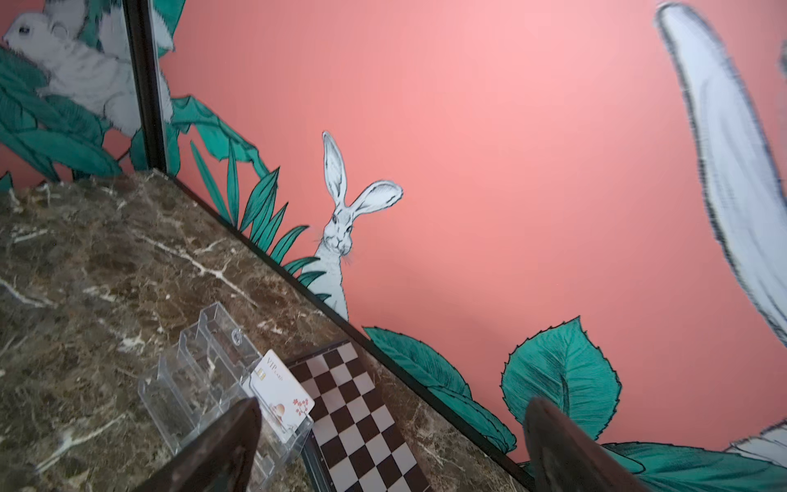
Is the strip of image to the left of the white credit card at pixel (271, 383) wider than the strip to its right?
no

Which way, right or left, should the robot turn its wrist to bring the white credit card at pixel (271, 383) to the middle of the picture?
left

